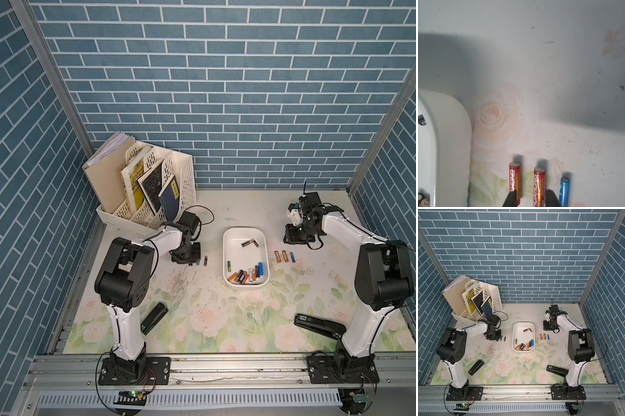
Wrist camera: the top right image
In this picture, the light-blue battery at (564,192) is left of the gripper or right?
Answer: right
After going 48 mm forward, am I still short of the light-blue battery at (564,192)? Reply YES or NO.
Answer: NO
